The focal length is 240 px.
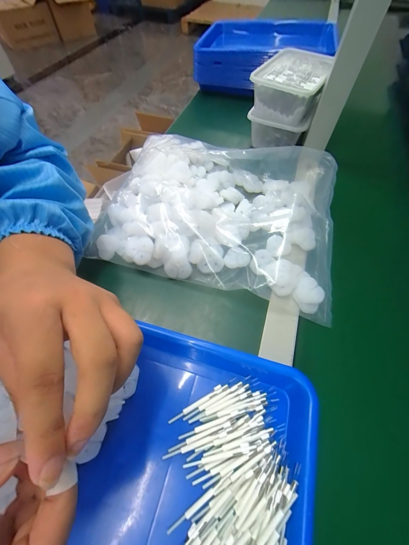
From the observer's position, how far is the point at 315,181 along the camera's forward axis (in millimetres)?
407

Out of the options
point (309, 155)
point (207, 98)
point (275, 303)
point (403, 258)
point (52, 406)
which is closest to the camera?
point (52, 406)

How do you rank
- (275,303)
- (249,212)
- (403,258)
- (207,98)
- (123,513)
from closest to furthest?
1. (123,513)
2. (275,303)
3. (249,212)
4. (207,98)
5. (403,258)

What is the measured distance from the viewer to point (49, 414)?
0.403 feet

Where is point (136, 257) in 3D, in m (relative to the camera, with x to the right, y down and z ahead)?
(-0.093, -0.021, 0.323)

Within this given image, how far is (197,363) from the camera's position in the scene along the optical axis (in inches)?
10.70

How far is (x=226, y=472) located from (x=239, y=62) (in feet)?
2.400

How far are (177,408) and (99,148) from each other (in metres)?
1.744

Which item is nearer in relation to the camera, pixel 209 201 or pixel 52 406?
pixel 52 406

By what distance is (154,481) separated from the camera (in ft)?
0.715

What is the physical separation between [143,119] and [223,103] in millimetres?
641

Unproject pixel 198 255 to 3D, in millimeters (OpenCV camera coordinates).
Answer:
(-9, -25, 339)

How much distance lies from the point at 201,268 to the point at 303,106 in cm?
33.2

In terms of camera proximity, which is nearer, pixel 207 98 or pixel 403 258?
pixel 207 98

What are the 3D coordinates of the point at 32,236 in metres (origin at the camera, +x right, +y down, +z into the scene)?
(-0.158, -0.033, 0.216)

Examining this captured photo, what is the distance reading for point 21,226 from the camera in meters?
0.218

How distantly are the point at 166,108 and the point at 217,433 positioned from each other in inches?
82.70

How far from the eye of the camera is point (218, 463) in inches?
8.59

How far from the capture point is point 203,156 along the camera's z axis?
430mm

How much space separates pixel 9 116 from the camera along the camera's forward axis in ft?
0.809

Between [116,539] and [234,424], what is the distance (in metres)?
0.133

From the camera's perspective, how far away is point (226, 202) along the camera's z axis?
1.293ft

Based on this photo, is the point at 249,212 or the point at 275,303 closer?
the point at 275,303
